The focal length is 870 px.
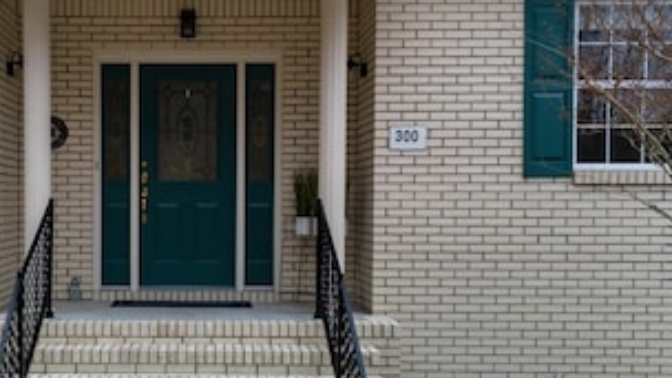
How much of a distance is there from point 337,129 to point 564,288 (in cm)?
203

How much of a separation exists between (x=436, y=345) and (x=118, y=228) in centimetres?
279

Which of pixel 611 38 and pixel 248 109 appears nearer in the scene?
pixel 611 38

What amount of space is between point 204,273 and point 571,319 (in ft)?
9.50

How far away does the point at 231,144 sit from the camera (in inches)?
291

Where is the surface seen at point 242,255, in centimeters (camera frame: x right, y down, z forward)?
(-80, 56, 734)

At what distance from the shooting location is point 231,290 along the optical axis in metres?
7.30

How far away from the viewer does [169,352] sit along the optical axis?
18.0 feet

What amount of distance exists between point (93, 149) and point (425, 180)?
276 centimetres

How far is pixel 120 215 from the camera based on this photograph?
7216 millimetres

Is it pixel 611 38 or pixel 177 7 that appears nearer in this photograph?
pixel 611 38

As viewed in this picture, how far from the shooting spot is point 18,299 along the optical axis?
16.1 feet

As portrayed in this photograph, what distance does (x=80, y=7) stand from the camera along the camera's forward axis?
711cm

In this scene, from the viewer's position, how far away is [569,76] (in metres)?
6.56

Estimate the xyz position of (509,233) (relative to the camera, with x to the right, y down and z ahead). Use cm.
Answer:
(123, 33, 659)

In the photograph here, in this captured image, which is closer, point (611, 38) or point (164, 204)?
point (611, 38)

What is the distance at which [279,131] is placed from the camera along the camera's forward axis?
7.39m

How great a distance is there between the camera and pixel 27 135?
615cm

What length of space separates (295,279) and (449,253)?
4.79 feet

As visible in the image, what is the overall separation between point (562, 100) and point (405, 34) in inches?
47.9

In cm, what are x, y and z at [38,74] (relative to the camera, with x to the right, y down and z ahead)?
(-219, -86, 620)
